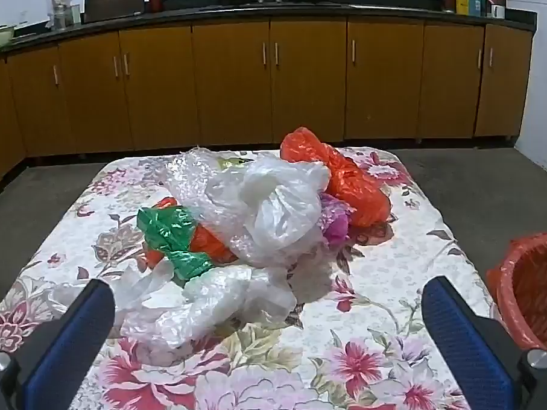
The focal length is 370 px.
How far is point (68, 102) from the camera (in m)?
1.78
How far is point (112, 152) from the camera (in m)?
1.98
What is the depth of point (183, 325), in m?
0.30
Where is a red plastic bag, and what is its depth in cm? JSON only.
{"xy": [351, 185], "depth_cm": 43.9}
